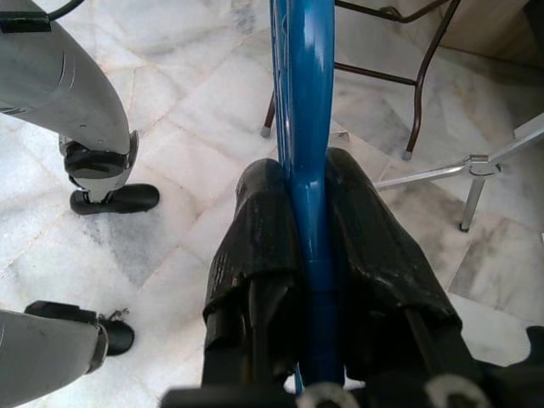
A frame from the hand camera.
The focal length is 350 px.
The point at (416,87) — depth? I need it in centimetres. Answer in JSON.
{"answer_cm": 100.7}
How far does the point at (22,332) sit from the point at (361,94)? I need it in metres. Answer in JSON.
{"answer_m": 1.066}
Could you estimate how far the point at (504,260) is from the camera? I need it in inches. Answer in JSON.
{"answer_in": 40.7}
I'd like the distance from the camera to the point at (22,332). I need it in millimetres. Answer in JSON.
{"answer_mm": 285}
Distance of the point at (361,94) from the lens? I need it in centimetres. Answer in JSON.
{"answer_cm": 111.4}
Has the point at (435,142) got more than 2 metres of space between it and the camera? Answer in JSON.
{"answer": false}
